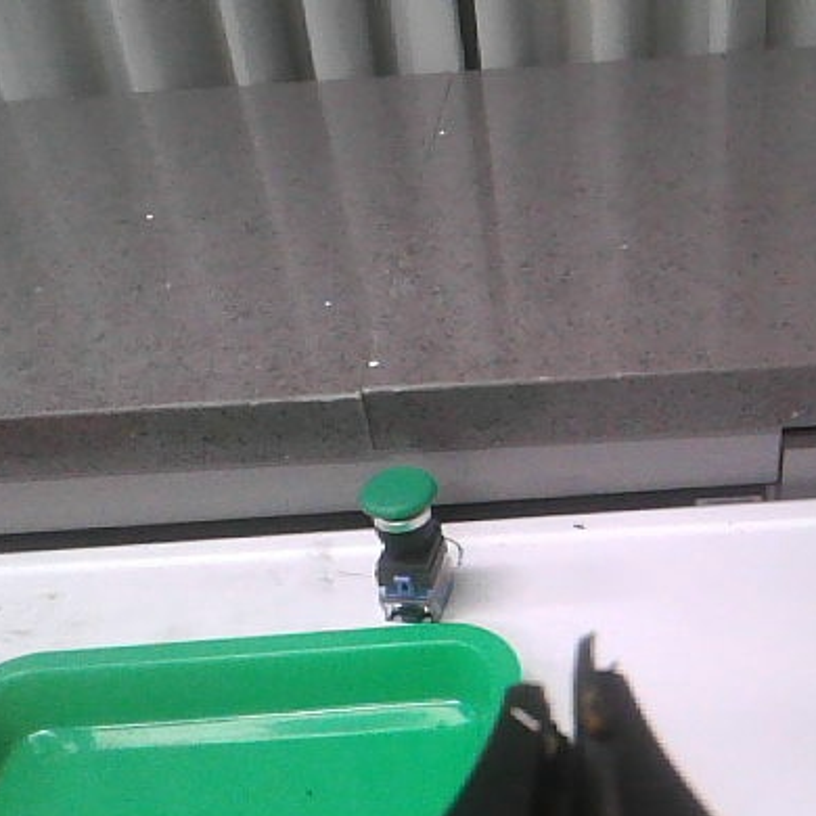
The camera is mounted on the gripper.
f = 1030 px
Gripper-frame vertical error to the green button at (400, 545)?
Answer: 135 millimeters down
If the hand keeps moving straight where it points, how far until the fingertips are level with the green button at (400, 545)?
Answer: approx. 358 millimeters
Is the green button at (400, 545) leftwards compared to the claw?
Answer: yep
